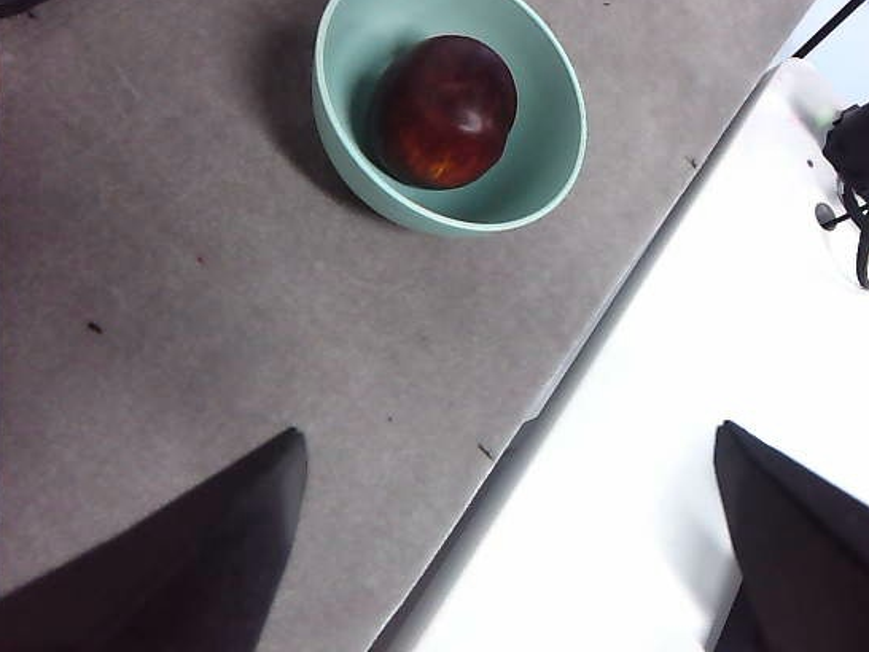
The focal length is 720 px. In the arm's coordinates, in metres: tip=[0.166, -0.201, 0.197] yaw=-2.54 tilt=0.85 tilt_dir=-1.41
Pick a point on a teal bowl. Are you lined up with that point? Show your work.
Teal bowl: at (403, 0)
Where the gripper would land if lowered vertically: (310, 512)
Gap right in the picture ≈ 0.011 m
Gap up in the picture ≈ 0.210 m
Picture right, in the arm's axes = (cos(yaw), sin(yaw)) = (cos(-2.54), sin(-2.54)) = (-0.824, -0.566)
Picture up, in the arm's axes = (-sin(yaw), cos(yaw)) = (0.566, -0.824)
Move = gap right × picture right + gap up × picture up = 0.011 × (-0.824, -0.566) + 0.210 × (0.566, -0.824) = (0.110, -0.179) m
New position = tip + move = (0.166, -0.201) + (0.110, -0.179) = (0.276, -0.380) m
Length of the move = √(0.110² + (-0.179)²) = 0.210 m
Lined up (within 0.02 m)? 0.210 ≥ 0.02, so no
